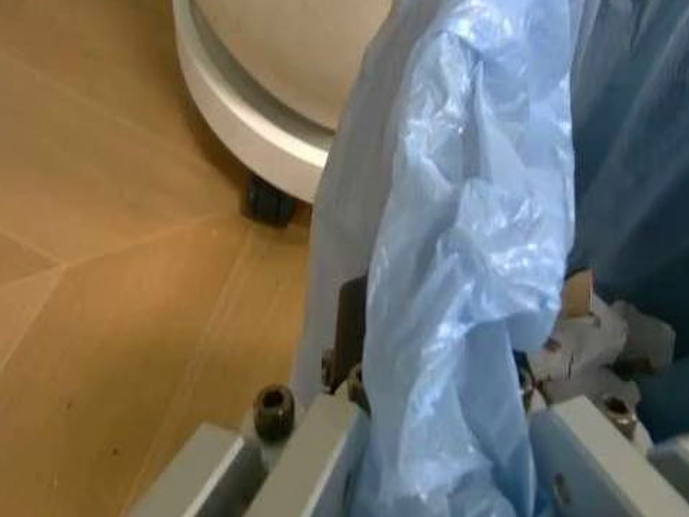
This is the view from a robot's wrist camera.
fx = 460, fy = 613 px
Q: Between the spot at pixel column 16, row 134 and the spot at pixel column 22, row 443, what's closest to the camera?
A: The spot at pixel column 22, row 443.
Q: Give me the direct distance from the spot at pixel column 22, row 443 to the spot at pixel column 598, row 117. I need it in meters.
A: About 0.456 m.
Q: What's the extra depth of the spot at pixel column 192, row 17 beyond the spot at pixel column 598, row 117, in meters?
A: About 0.283 m.
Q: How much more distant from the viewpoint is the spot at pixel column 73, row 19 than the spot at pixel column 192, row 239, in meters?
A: About 0.091 m.
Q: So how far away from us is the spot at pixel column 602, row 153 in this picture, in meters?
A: About 0.198 m.
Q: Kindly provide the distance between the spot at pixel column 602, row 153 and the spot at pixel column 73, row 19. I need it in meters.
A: About 0.619 m.
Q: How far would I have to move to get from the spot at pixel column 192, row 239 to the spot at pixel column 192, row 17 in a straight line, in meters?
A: About 0.166 m.
